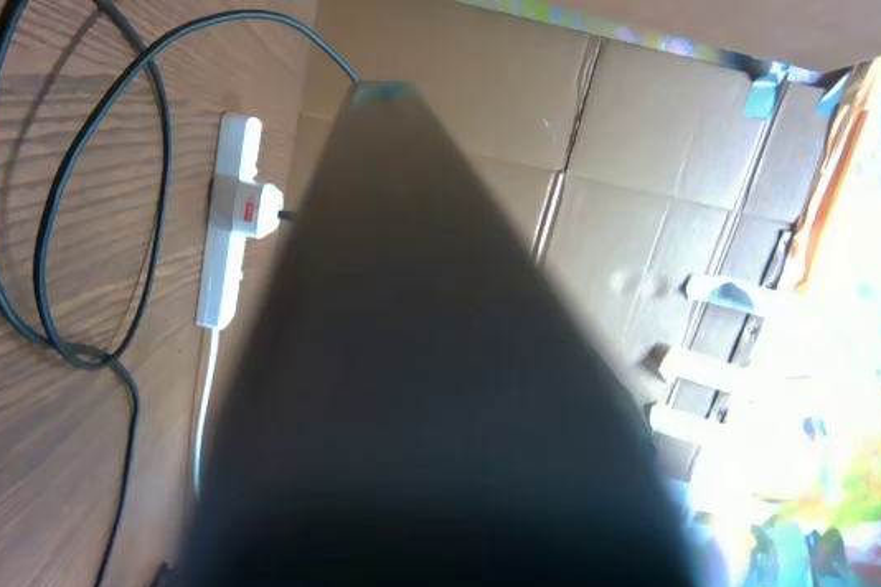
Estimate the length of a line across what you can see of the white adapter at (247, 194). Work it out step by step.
Actual size: about 20.0 cm
Edge pixels: (230, 321), (257, 120)
Size in pixels = sqrt((257 - 230)^2 + (321 - 120)^2) = 203 px
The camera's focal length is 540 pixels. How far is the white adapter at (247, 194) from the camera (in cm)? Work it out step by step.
Distance from the camera = focal length * actual size / size in pixels = 540 * 20.0 / 203 = 53.2 cm
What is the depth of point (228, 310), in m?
0.543
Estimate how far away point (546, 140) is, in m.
0.884
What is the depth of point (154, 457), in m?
0.478
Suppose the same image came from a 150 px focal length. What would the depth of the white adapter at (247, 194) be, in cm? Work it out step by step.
Distance from the camera = focal length * actual size / size in pixels = 150 * 20.0 / 203 = 14.8 cm
